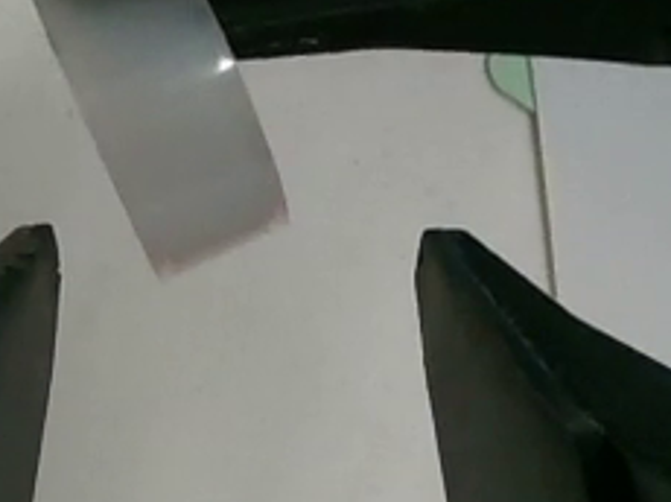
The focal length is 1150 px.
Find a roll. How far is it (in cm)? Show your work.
Pixel: (156, 109)
Edges: (84, 124), (234, 60)
Span in the image = sqrt((234 - 84)^2 + (124 - 60)^2) = 163 px
True span ≈ 2.0 cm
Distance = focal length * true span / span in the image = 1150 * 2.0 / 163 = 14.1 cm
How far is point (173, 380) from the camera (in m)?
0.439
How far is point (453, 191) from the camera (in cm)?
53.7
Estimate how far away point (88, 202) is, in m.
0.428
